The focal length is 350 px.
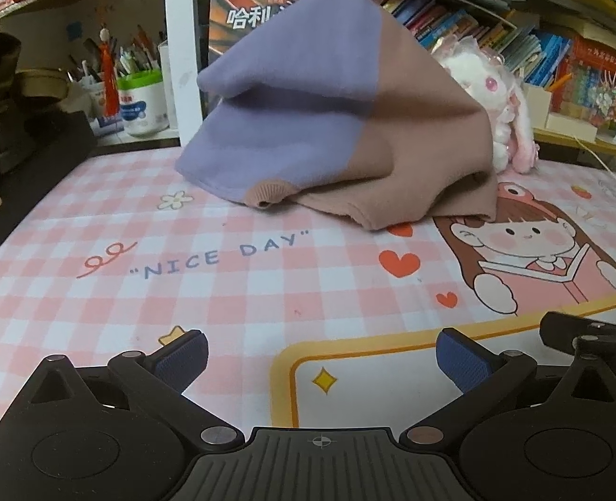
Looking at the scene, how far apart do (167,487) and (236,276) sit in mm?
219

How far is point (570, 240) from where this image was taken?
0.30 meters

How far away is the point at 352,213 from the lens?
282 millimetres

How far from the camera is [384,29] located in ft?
1.05

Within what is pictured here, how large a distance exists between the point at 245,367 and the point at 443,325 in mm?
131

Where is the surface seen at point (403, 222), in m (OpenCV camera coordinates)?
(0.089, -0.026, 0.318)

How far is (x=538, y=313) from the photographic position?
22.5 cm

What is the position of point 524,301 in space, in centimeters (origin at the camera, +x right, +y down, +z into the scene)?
(16.8, 4.1, 23.5)

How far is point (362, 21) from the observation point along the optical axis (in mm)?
316

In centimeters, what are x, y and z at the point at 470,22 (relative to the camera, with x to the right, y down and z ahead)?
(26.4, -37.7, 44.7)

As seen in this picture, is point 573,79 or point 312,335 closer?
point 312,335

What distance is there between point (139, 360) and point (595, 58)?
800 mm

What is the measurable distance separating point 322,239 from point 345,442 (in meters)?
0.24

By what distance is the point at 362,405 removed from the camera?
0.18 meters

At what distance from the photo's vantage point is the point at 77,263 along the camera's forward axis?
269 millimetres

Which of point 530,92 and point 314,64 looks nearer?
point 314,64

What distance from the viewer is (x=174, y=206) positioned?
341 mm

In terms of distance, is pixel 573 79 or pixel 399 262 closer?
pixel 399 262

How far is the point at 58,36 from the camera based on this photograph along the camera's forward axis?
0.54m

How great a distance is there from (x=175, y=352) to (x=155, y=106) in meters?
0.51

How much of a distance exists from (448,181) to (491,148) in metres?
0.09

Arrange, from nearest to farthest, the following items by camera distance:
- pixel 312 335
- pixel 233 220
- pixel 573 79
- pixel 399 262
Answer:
1. pixel 312 335
2. pixel 399 262
3. pixel 233 220
4. pixel 573 79

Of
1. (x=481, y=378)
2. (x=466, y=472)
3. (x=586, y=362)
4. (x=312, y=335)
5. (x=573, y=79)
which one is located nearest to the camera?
(x=466, y=472)
